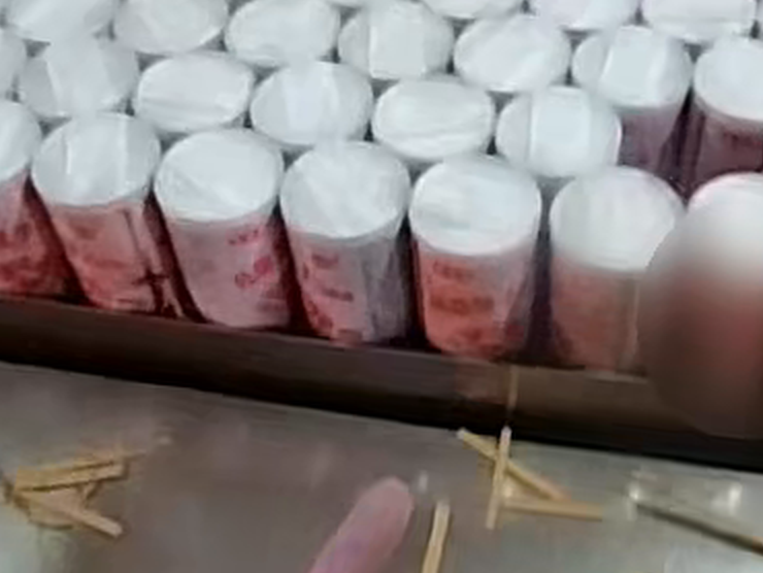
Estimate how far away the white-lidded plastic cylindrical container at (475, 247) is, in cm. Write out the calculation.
Opposite edges: (475, 156), (475, 361)
Physical size ≈ 10.6 cm
Size in the image = 361 − 156 = 205 px
Focal length ≈ 1230 px
Distance from the camera = focal length × physical size ÷ size in the image = 1230 × 10.6 ÷ 205 = 63.6 cm
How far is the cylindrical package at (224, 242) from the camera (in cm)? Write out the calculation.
Opposite edges: (216, 129), (237, 332)
Physical size ≈ 10.8 cm
Size in the image = √((237 − 216)² + (332 − 129)²) = 204 px
Distance from the camera = focal length × physical size ÷ size in the image = 1230 × 10.8 ÷ 204 = 65.1 cm
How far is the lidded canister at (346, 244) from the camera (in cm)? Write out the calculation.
Opposite edges: (344, 141), (348, 347)
Physical size ≈ 10.7 cm
Size in the image = √((348 − 344)² + (347 − 141)²) = 206 px
Distance from the camera = focal length × physical size ÷ size in the image = 1230 × 10.7 ÷ 206 = 63.9 cm
